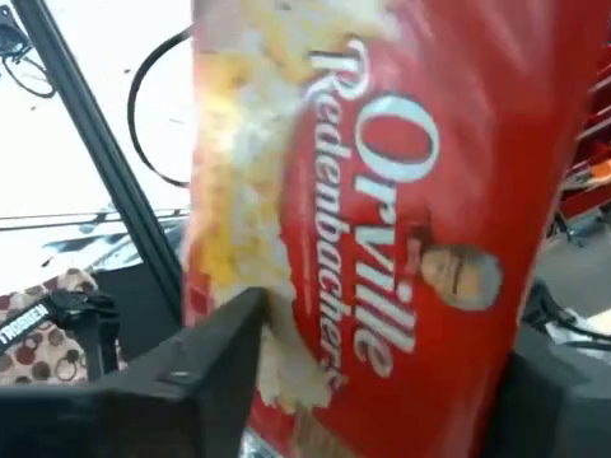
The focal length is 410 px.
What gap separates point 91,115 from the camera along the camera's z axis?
21.19 inches

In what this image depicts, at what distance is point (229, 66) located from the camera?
97mm

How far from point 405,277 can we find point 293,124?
0.04 metres

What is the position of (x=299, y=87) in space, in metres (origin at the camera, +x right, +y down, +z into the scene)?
(-0.001, -0.029, 0.085)

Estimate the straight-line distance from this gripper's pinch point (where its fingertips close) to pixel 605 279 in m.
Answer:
3.08

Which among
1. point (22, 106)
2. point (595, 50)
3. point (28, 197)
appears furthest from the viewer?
point (28, 197)

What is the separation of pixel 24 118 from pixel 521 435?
8.426ft

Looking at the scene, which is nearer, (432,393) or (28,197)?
(432,393)

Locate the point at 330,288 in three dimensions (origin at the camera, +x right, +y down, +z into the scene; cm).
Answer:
(0.5, 1.3, 8.8)

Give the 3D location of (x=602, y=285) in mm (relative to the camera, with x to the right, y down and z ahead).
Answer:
(1806, 344, 2496)

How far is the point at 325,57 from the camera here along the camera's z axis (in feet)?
0.26

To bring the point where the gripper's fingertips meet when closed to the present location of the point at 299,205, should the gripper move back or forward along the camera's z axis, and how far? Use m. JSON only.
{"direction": "back", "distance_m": 0.019}

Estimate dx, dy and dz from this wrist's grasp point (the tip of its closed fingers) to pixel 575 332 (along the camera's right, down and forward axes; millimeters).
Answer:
(299, 99, 359)

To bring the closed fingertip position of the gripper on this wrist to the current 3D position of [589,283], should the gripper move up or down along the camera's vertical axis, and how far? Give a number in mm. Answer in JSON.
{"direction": "down", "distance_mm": 325}

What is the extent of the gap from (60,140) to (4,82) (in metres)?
0.42

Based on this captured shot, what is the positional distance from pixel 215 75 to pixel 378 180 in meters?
0.05

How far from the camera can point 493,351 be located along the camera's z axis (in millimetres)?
73

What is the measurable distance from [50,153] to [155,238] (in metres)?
2.18

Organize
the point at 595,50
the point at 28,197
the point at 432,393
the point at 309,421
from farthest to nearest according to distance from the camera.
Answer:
the point at 28,197 → the point at 309,421 → the point at 432,393 → the point at 595,50

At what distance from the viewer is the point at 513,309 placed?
0.225 ft

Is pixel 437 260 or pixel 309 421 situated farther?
pixel 309 421

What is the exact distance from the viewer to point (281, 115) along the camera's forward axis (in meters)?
0.09

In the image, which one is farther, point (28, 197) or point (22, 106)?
point (28, 197)

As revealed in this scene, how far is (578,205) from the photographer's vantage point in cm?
292.6

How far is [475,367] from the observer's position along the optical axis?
0.238 ft

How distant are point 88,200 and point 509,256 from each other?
3.03m

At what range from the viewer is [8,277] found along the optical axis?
242.0 cm
